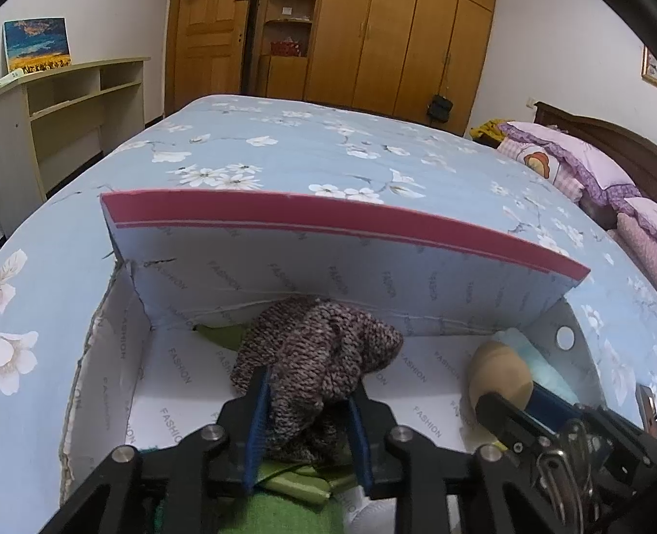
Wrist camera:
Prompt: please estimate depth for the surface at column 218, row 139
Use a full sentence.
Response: The surface at column 218, row 139 appears at a camera distance of 0.474 m.

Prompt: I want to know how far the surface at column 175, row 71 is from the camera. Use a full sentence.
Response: In this image, the depth of the surface at column 175, row 71 is roughly 2.304 m.

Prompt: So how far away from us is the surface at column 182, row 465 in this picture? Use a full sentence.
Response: The surface at column 182, row 465 is at a depth of 0.055 m.

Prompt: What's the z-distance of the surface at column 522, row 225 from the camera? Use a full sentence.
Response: Relative to the camera, the surface at column 522, row 225 sits at a depth of 0.469 m.

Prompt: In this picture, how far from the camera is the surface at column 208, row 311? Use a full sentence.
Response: Along the camera's viewing axis, the surface at column 208, row 311 is 0.145 m out.

